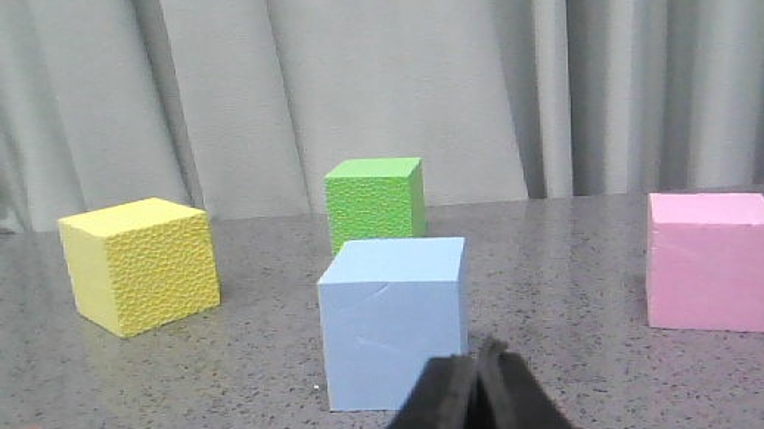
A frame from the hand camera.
Prompt: What's the minimum gripper opening that fits around the yellow cube at (140, 266)? Report lengths in cm.
Response: 8.5

Prompt: How far is the yellow cube at (140, 266) from me, looking through this camera? Report lengths in cm.
Response: 40.3

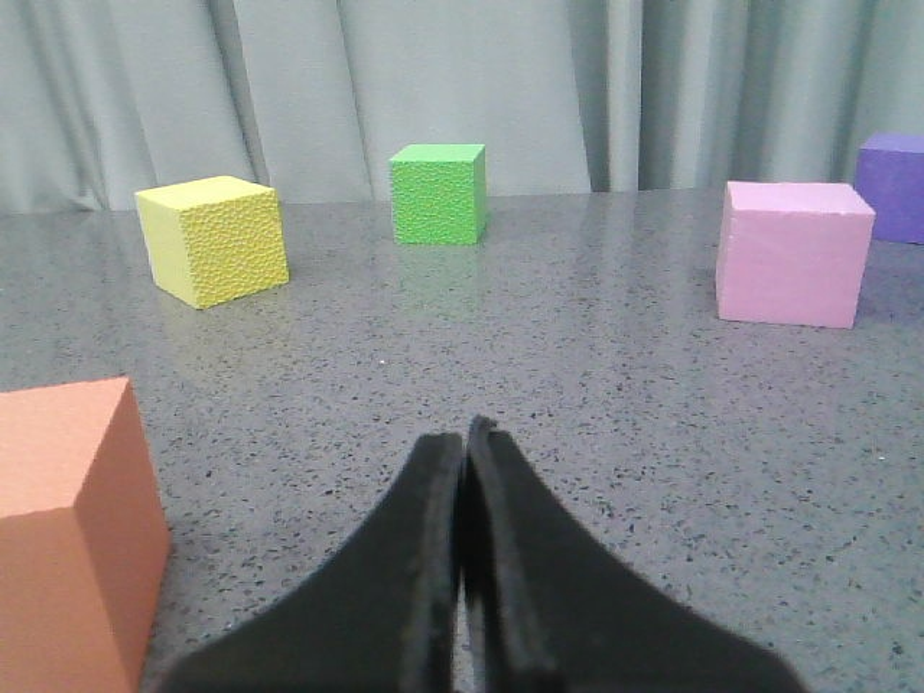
Prompt: What's the minimum gripper opening that fits around the pebbled yellow cube at (215, 238)? Report lengths in cm.
Response: 8.3

Prompt: How far is the green cube at (438, 192) from me, looking through this camera? Report lengths in cm.
Response: 49.2

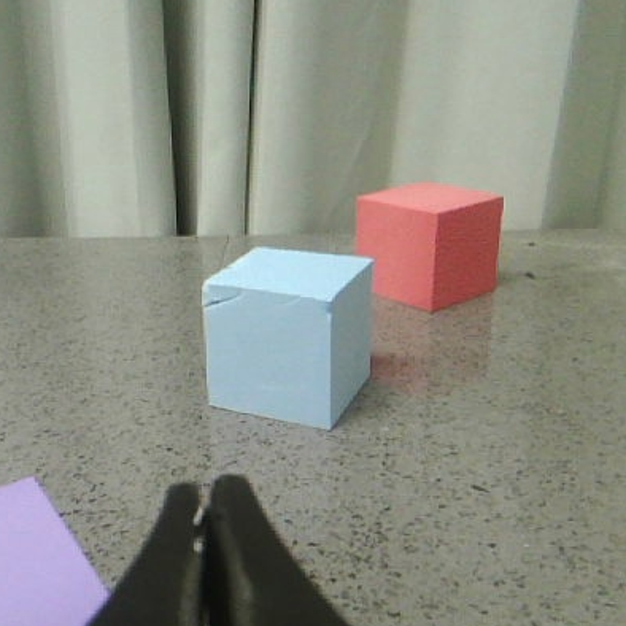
Prompt: What's the minimum gripper opening that fits around the red cube at (429, 243)? Report lengths in cm.
Response: 8.4

Prompt: How far is the red cube at (429, 243) from me, looking through this camera? Report lengths in cm.
Response: 44.7

